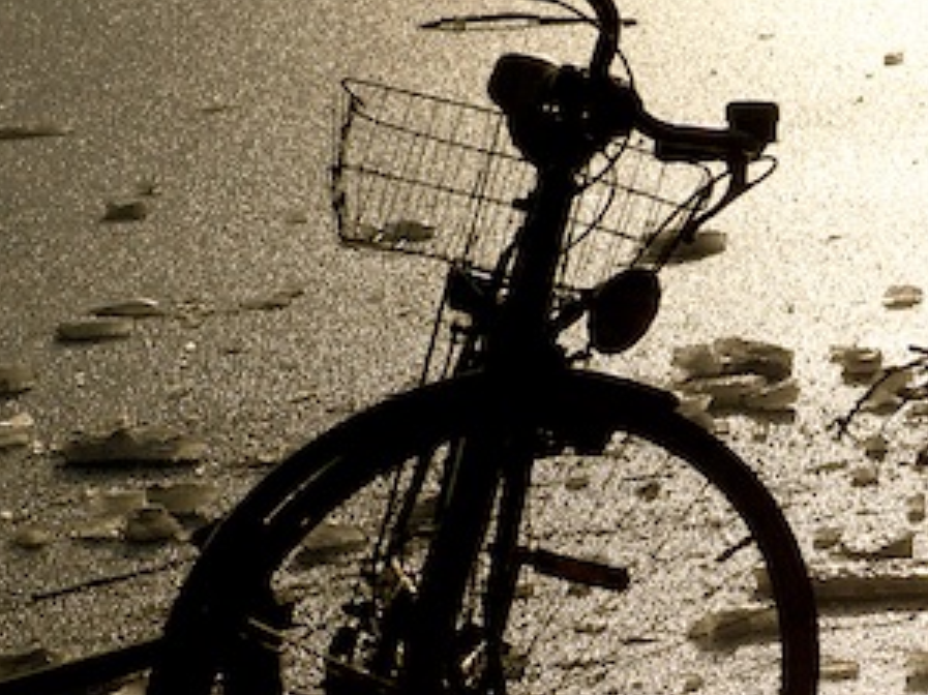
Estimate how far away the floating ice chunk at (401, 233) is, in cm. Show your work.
Edge pixels: (366, 238), (435, 228)
Real span ≈ 12.2 cm
Span in pixels = √((435 - 366)² + (238 - 228)²) = 70 px
Focal length ≈ 3140 px
Distance from the camera = focal length × real span / span in pixels = 3140 × 12.2 / 70 = 547.3 cm
